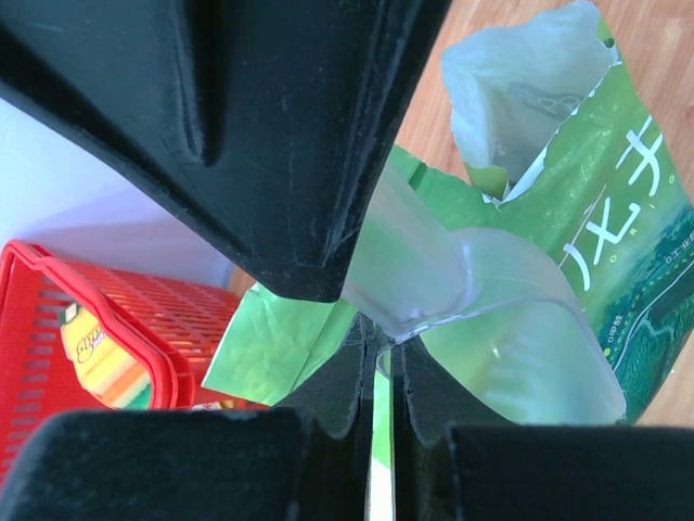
**Question:** If this photo were rotated 180 degrees, which side would the green bag at (564, 152) be on, right or left?
**Answer:** left

**Question:** Which side of the frame should the arm head for if it wants to touch the translucent scoop at (465, 287): left or right?
**Answer:** right

